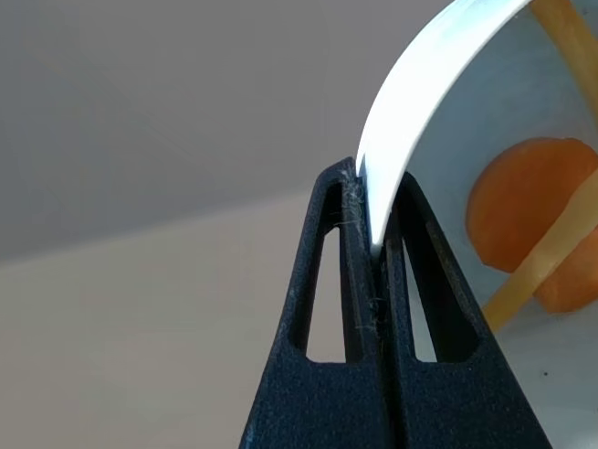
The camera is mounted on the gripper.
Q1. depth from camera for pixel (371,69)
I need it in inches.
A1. Along the camera's viewing axis, pixel (371,69) is 15.7 in out.

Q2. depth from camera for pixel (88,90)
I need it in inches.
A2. Along the camera's viewing axis, pixel (88,90) is 12.2 in out.

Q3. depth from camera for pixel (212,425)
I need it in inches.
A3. Along the camera's viewing axis, pixel (212,425) is 11.4 in out.

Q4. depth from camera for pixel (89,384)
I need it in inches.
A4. Along the camera's viewing axis, pixel (89,384) is 10.7 in out.

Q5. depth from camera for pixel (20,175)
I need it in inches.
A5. Along the camera's viewing axis, pixel (20,175) is 11.2 in out.

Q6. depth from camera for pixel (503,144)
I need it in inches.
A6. Along the camera's viewing axis, pixel (503,144) is 7.1 in out.

